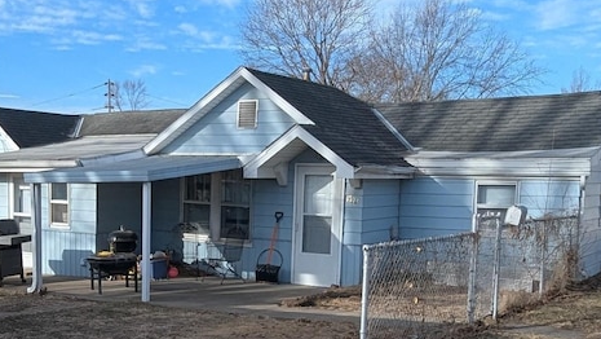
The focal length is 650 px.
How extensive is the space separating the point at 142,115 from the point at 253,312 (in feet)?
39.2

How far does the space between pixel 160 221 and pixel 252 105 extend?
340 centimetres

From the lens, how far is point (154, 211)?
46.4 feet

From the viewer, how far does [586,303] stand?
10243 millimetres

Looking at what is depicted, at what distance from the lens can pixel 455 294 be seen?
9.01 meters

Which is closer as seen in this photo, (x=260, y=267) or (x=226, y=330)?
(x=226, y=330)

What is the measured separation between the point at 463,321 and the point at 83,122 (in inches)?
634

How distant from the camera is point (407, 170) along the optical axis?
12.5 m

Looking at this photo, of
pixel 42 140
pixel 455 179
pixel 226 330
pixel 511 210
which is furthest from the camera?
pixel 42 140

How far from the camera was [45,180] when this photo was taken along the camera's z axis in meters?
11.0

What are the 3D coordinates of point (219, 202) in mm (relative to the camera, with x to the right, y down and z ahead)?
(-1661, 672, 13193)

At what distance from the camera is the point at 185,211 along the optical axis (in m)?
13.6

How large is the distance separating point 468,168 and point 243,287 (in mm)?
4739

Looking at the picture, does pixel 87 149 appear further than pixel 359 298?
Yes

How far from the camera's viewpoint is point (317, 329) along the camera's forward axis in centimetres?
824

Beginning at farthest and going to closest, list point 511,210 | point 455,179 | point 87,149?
point 87,149
point 455,179
point 511,210

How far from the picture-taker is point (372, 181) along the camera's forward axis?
1182cm

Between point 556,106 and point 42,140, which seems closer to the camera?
point 556,106

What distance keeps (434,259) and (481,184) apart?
4.40 metres

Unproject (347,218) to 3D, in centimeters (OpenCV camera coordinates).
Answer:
(84, 87, 1167)

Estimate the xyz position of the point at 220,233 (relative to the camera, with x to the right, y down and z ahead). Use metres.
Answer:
(-1.64, 1.31, 13.20)

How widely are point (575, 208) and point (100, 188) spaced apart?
359 inches

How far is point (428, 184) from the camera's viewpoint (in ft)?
41.5
